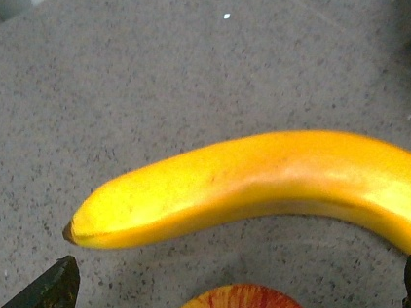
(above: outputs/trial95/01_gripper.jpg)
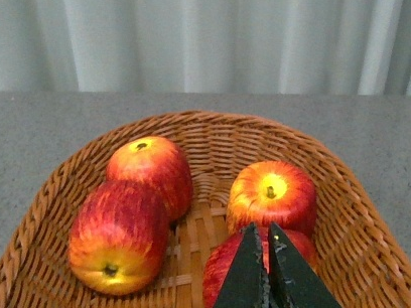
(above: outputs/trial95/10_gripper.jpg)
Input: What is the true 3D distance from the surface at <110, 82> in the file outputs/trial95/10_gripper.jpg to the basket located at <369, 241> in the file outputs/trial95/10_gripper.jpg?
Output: 0.466 m.
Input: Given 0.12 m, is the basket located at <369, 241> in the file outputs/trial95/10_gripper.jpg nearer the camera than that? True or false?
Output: False.
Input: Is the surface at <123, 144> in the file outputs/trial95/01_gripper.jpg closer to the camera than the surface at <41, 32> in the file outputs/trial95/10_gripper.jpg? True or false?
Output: True.
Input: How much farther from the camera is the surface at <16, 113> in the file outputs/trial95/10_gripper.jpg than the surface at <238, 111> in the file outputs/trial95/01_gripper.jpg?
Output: 0.324 m.
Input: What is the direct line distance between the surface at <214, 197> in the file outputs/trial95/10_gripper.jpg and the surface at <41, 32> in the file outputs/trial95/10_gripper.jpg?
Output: 0.415 m.
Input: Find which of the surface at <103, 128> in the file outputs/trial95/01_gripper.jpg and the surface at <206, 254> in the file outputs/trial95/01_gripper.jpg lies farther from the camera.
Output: The surface at <103, 128> in the file outputs/trial95/01_gripper.jpg.
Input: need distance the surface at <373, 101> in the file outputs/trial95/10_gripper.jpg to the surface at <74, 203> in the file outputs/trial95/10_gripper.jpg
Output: 0.446 m.
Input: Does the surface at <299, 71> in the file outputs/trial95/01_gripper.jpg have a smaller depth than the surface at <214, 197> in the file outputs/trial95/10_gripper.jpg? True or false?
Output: True.
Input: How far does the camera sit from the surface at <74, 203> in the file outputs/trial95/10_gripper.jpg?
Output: 0.316 m.
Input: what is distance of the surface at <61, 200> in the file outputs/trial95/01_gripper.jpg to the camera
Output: 0.214 m.
